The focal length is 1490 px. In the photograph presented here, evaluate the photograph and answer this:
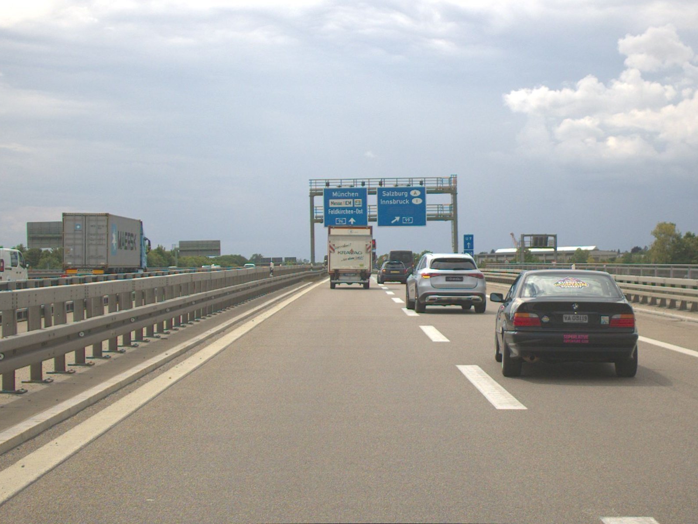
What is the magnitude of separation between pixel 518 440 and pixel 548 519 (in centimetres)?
366

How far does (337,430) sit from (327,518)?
4300 millimetres

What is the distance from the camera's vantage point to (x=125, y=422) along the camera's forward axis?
13509 millimetres

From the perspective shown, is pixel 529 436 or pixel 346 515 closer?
pixel 346 515

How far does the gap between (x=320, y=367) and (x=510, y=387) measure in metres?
3.79

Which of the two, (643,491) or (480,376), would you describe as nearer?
(643,491)

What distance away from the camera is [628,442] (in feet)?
39.8

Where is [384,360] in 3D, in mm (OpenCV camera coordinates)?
(516, 1412, 21624)

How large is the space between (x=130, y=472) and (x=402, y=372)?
361 inches

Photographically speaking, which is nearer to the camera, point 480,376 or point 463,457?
point 463,457

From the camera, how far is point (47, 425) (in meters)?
12.6

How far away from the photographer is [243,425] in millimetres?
13251

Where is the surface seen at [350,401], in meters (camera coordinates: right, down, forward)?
(0.02, 1.44, 15.60)

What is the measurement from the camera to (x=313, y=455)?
11.6m

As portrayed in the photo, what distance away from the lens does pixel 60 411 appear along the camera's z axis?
13.8 metres

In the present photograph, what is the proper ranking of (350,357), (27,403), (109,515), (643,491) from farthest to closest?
(350,357) > (27,403) > (643,491) > (109,515)

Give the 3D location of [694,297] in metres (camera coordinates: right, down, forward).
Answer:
(8.89, 0.90, 38.35)

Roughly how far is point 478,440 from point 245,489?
122 inches

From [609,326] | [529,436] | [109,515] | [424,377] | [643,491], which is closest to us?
[109,515]

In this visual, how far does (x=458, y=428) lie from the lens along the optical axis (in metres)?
13.2

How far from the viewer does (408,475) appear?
33.9 feet

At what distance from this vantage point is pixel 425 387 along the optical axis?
677 inches

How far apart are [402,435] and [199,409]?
283cm
